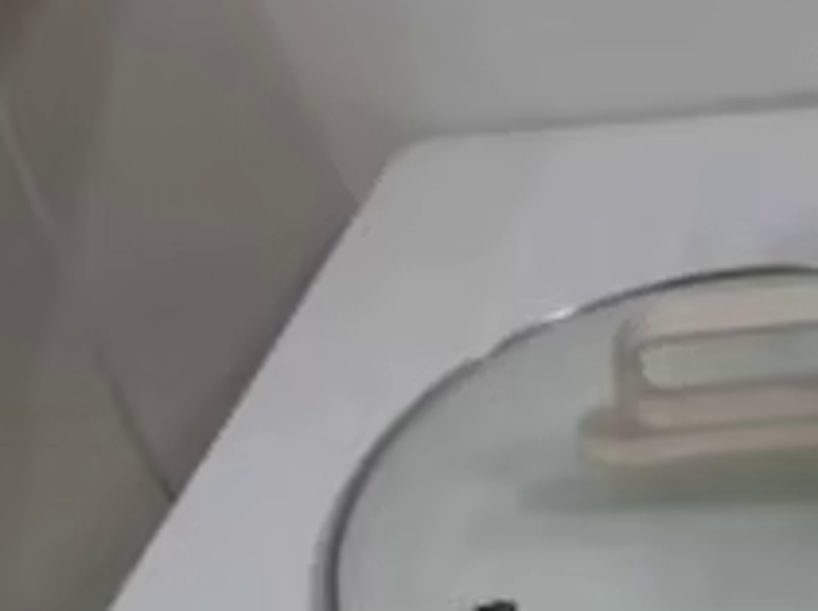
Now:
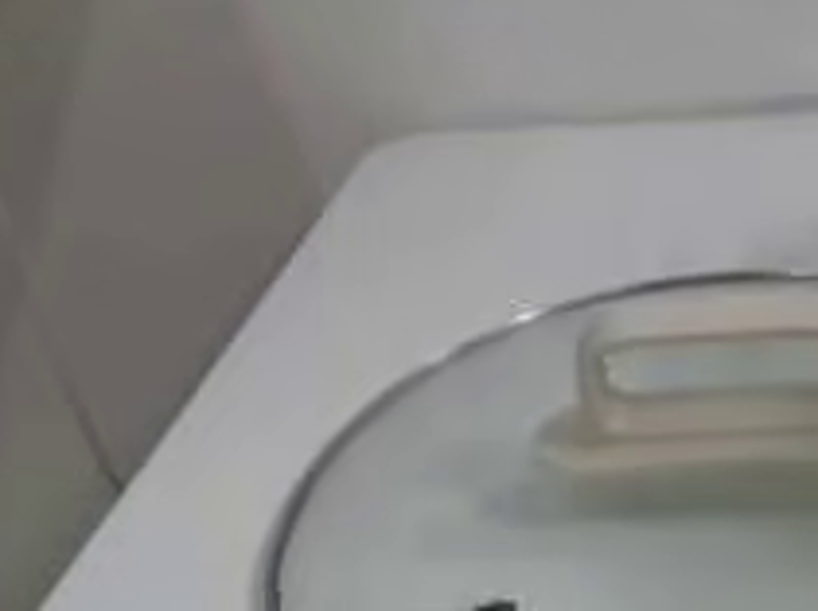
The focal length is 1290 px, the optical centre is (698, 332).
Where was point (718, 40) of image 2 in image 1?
[733, 39]
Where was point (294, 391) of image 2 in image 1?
[337, 393]
